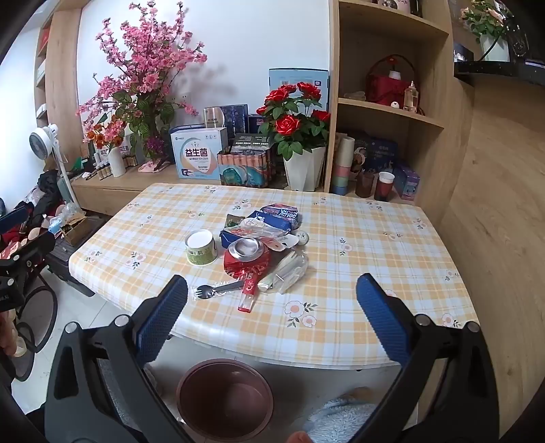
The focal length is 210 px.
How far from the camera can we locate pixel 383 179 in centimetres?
72.9

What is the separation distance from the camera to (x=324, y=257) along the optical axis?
1.655 ft

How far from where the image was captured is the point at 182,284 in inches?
4.03

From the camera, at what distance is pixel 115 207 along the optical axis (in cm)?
108.0

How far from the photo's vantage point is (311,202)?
0.721 m

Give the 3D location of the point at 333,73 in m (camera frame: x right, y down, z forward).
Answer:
(0.194, -0.462, 0.535)

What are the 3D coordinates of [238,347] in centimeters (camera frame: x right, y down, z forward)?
(-6.3, 23.4, 32.5)

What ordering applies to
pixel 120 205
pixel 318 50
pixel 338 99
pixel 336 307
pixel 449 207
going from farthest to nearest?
pixel 120 205 → pixel 318 50 → pixel 449 207 → pixel 338 99 → pixel 336 307

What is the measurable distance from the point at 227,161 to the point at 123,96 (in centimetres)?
77.2

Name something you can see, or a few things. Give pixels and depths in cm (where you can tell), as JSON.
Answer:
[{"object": "brown round bin", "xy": [226, 397]}, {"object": "crushed red drink can", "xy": [246, 256], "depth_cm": 37.8}, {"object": "desk", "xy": [340, 238], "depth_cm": 56.0}]

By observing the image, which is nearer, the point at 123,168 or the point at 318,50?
the point at 318,50

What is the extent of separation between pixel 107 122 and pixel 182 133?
771 millimetres

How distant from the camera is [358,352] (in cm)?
30.1

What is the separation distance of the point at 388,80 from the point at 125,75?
1.245 meters

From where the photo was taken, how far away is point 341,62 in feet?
2.376

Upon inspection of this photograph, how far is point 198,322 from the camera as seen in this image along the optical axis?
13.96 inches

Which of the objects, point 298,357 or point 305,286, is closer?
point 298,357

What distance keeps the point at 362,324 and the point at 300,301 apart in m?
0.138
